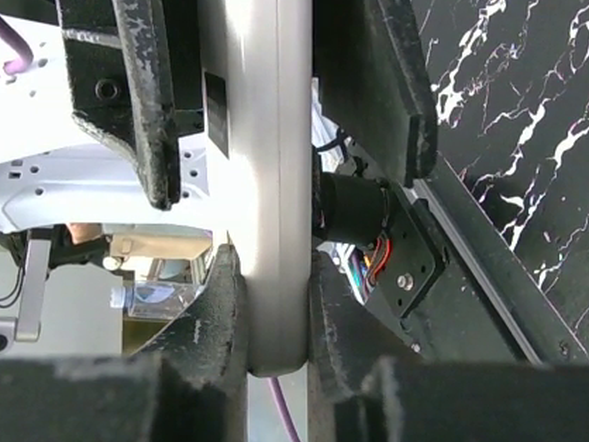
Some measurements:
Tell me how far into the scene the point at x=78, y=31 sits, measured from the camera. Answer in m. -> 0.140 m
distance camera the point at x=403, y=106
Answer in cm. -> 9.8 cm
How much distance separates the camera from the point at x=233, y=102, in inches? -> 4.1 in
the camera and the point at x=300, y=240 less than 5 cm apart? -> no
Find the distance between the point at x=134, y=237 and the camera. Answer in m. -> 0.980 m
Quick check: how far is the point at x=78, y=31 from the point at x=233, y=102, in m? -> 0.063 m
